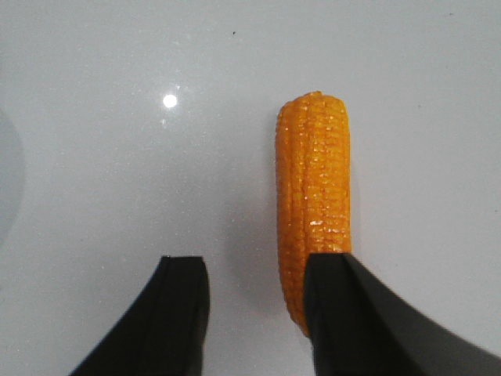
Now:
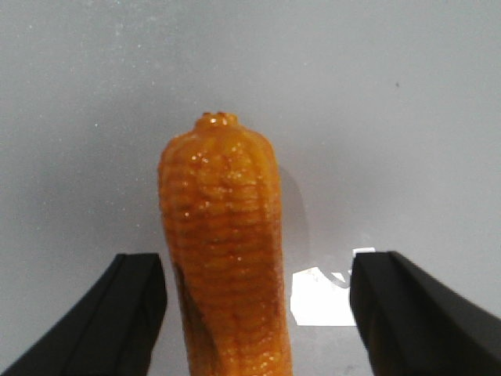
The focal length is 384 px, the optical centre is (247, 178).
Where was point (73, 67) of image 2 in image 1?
[222, 79]
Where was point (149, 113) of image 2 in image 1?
[263, 108]
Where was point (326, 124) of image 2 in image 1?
[373, 125]
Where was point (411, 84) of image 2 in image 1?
[426, 110]
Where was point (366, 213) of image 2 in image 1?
[400, 182]
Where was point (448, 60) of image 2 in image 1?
[448, 100]
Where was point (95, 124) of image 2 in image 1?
[229, 110]
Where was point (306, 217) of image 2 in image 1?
[359, 180]
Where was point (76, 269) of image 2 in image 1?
[198, 195]
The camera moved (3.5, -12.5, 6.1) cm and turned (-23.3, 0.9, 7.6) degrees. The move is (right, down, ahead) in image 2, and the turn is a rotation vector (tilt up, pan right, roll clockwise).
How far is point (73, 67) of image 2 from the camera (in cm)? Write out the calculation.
Same point in image 1: (222, 79)
Lens distortion: small
Corrected for the turn = (222, 79) rotated by (23.3, -0.9, -7.6) degrees = (182, -113)
Shift in y = -113 - 67 = -180 px
Pixels from centre = -113 - 178 = -291 px
Depth = (focal length * move down - pixels from centre * move ahead) / shift = (384 * (-12.5) - (-291) * 6.1) / (-180) = (-4800 - (-1775.1)) / (-180) = -3024.9 / (-180) = 16.8 cm
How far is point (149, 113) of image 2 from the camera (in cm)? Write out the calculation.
Same point in image 1: (263, 108)
Lens distortion: small
Corrected for the turn = (263, 108) rotated by (23.3, -0.9, -7.6) degrees = (236, -78)
Shift in y = -78 - 113 = -191 px
Pixels from centre = -78 - 178 = -256 px
Depth = (focal length * move down - pixels from centre * move ahead) / shift = (384 * (-12.5) - (-256) * 6.1) / (-191) = (-4800 - (-1561.6)) / (-191) = -3238.4 / (-191) = 17.0 cm
